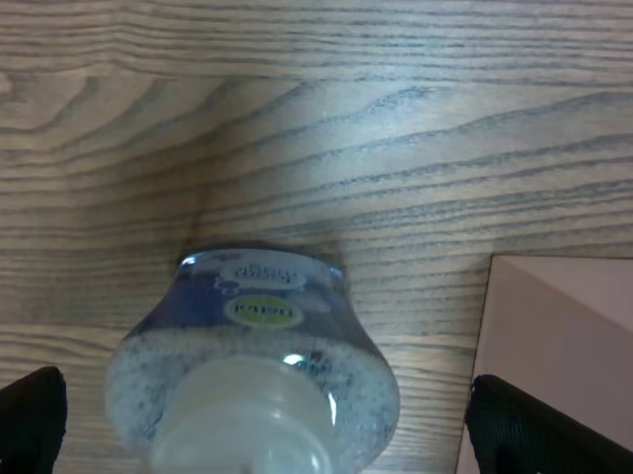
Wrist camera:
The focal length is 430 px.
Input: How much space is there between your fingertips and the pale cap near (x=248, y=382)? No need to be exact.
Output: 4 millimeters
